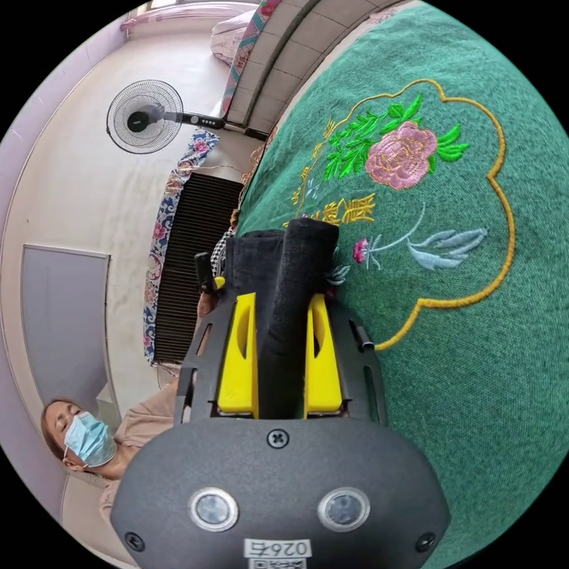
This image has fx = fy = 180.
| the surface at (x=250, y=141) distance from lens | 166 cm |
| the surface at (x=171, y=184) vs the surface at (x=408, y=404) depth delta | 124 cm |
| the surface at (x=183, y=300) depth | 152 cm |
| closest to lens, the surface at (x=409, y=421) or the surface at (x=397, y=227) | The surface at (x=409, y=421) |
| depth to the surface at (x=408, y=271) | 12 cm |
| direct distance the surface at (x=250, y=141)–the surface at (x=397, y=227) | 220 cm |
| real distance the surface at (x=408, y=404) to the surface at (x=183, y=300) | 174 cm |
